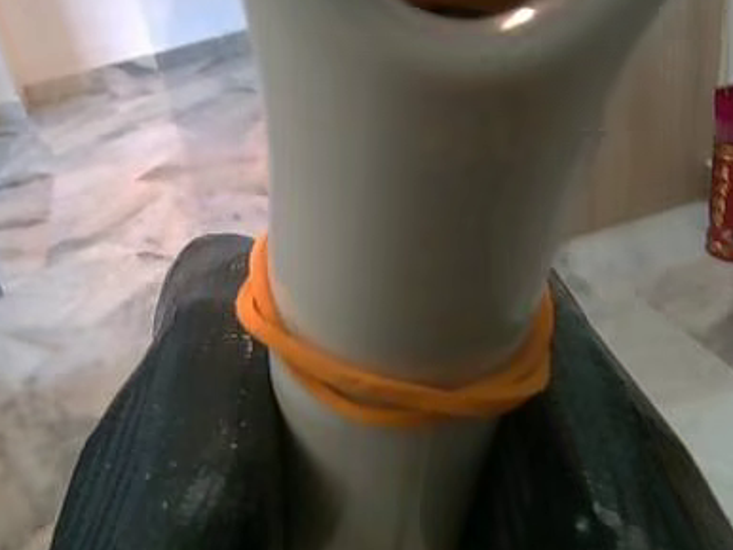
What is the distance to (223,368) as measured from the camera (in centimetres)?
6.4

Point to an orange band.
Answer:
(397,395)

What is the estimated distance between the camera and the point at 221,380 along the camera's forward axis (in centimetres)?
6.3

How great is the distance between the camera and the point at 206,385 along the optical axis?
0.06 meters

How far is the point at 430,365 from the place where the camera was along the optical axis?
0.06 m

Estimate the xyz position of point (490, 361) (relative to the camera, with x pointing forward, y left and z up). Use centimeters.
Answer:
(6.0, -0.9, -0.6)

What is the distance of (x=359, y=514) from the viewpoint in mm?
69

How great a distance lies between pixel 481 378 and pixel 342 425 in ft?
0.04

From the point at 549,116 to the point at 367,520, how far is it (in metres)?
0.04

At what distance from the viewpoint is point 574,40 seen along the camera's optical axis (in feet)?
0.18

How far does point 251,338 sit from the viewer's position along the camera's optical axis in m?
0.07

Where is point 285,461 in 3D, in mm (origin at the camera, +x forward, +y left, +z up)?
(68, 7, -16)

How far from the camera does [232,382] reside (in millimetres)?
63
